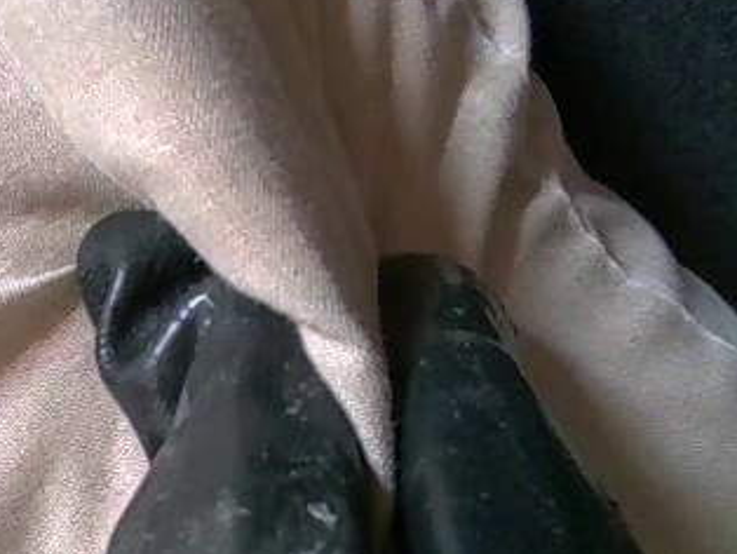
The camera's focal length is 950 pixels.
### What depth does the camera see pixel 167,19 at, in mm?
Somewhere near 62 mm.

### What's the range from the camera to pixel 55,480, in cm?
Estimated at 9.9 cm.

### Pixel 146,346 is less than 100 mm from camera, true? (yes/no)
Yes

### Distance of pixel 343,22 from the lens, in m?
It's 0.107 m away.

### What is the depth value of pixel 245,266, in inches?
It's about 2.7 in away.

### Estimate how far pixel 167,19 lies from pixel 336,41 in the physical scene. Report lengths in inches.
approx 1.8 in

